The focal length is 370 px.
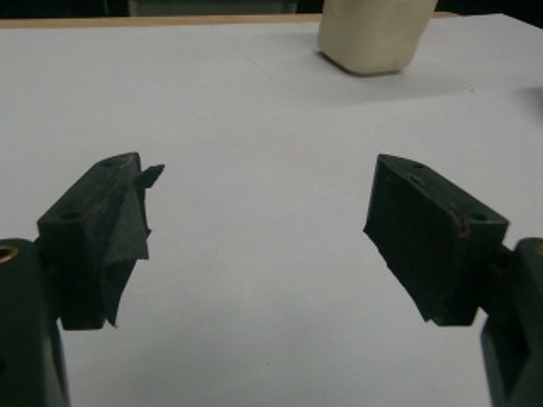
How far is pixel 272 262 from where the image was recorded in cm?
17.7

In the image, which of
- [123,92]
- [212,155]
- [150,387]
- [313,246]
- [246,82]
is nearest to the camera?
[150,387]

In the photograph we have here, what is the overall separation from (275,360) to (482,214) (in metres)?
0.094

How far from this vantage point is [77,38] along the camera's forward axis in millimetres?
345

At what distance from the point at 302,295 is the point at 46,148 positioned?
17.4cm

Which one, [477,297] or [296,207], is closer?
[477,297]

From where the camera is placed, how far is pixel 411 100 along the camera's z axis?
0.345m

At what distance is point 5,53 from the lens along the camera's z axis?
0.976 feet

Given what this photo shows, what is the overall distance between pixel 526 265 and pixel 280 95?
265mm

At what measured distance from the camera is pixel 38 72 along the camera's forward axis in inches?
11.12

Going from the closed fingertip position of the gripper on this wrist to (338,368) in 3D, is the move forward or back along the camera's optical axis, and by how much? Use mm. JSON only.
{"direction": "forward", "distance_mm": 36}

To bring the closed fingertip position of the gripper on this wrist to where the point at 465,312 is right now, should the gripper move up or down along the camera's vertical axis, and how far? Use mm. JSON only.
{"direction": "down", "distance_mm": 29}

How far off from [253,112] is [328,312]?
173mm

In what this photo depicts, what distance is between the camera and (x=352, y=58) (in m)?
0.357

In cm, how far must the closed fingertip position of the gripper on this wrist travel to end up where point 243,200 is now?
9.9

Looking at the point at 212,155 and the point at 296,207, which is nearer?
the point at 296,207

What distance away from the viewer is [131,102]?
0.267 meters

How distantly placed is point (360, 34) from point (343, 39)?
2.0 cm

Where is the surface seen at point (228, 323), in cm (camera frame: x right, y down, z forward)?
(-1.8, 4.9, 14.9)

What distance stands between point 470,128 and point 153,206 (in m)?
0.271

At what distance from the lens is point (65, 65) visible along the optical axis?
0.978 ft

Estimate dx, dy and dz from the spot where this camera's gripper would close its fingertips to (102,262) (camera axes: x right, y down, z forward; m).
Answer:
(-0.033, 0.018, -0.028)

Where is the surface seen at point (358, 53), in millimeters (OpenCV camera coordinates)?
(81, -141, 352)

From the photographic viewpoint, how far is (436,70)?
0.418 metres

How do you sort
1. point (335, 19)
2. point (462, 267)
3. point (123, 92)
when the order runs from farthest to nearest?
point (335, 19) → point (123, 92) → point (462, 267)

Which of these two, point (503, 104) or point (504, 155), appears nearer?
point (504, 155)

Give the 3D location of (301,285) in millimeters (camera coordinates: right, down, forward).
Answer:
(13, 37, 170)
